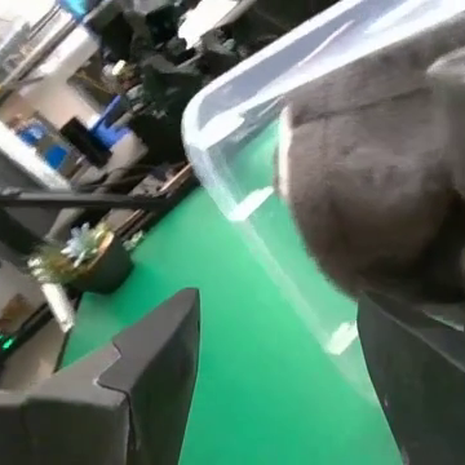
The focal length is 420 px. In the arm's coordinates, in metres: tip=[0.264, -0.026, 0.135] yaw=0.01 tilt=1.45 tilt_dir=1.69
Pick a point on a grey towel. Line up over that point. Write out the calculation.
Grey towel: pixel (392, 194)
Spot straight below the gripper: below the picture
Gap right in the picture ≈ 0.038 m
Gap up in the picture ≈ 0.022 m
Picture right, in the arm's axes = (cos(yaw), sin(yaw)) = (cos(0.01), sin(0.01)) = (1.000, 0.010)
Picture up, in the arm's axes = (-sin(yaw), cos(yaw)) = (-0.010, 1.000)
Move = gap right · picture right + gap up · picture up = 0.038 · (1.000, 0.010) + 0.022 · (-0.010, 1.000) = (0.038, 0.022) m
New position = tip + move = (0.264, -0.026) + (0.038, 0.022) = (0.302, -0.004) m
Distance to move = √(0.038² + 0.022²) = 0.044 m
Lined up before moving (within 0.02 m)? 0.044 ≥ 0.02, so no
